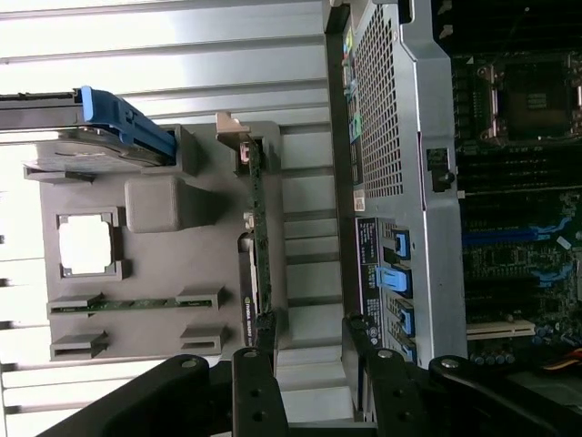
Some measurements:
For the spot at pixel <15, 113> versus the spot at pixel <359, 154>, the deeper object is the spot at pixel <359, 154>.
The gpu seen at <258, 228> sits 10 inches from the camera.
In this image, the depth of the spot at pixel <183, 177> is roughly 13 inches.
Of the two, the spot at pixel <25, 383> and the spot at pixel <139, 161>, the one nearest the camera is the spot at pixel <139, 161>.
